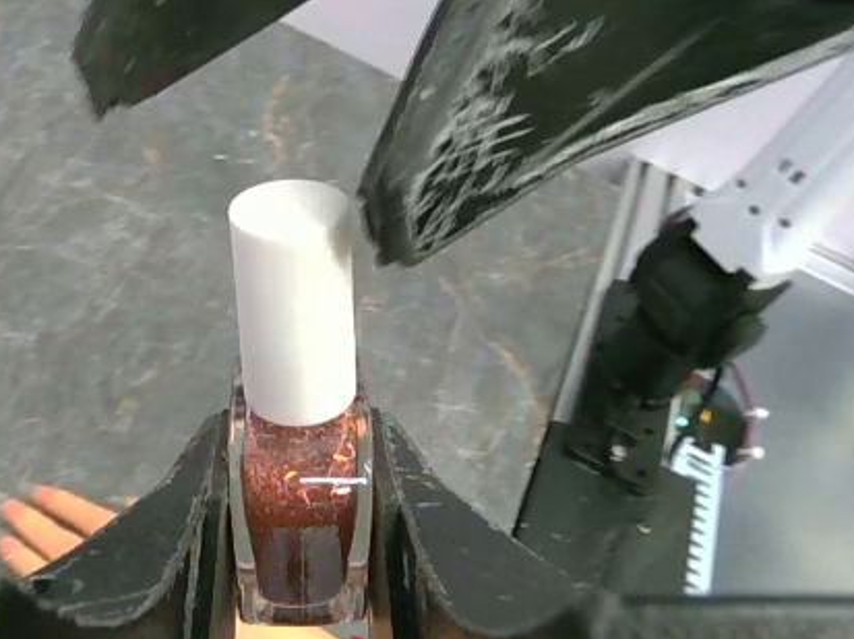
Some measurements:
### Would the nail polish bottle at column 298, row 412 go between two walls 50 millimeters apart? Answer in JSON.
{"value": true}

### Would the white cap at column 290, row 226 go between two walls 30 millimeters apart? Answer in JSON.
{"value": true}

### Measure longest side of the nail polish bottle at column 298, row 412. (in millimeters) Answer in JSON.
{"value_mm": 62}

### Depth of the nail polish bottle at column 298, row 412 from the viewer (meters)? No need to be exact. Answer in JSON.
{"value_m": 0.11}

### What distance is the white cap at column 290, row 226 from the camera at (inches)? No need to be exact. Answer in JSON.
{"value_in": 4}

